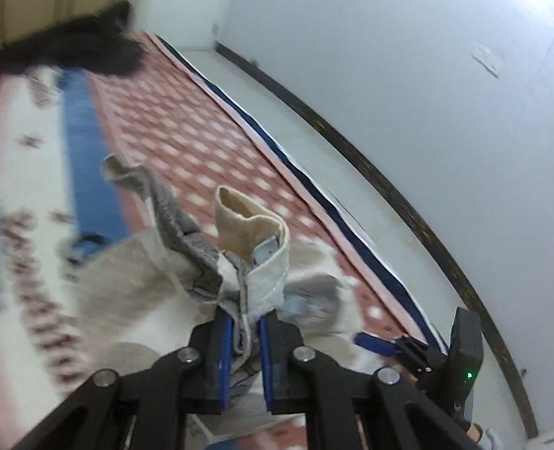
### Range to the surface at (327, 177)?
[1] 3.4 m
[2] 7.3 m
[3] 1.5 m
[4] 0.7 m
3

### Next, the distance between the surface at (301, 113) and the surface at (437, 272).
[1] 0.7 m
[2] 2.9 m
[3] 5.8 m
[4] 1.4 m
4

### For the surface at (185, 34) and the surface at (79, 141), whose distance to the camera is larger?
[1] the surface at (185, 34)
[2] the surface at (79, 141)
1

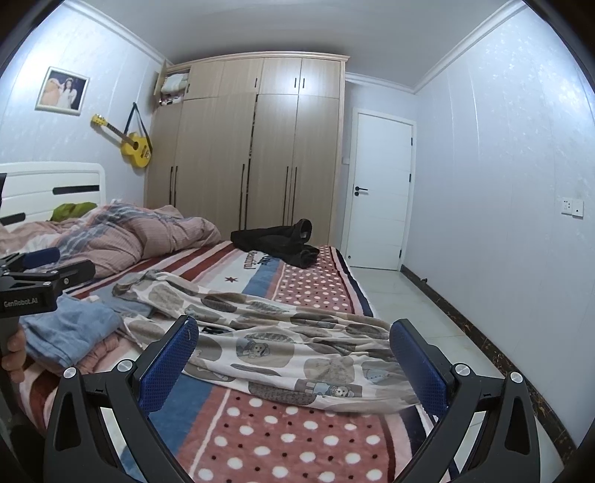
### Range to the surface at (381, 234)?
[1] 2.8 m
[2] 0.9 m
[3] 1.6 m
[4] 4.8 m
1

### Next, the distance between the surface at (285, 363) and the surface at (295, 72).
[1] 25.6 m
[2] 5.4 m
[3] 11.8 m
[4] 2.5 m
4

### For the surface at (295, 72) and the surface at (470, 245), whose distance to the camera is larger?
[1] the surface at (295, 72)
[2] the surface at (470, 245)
1

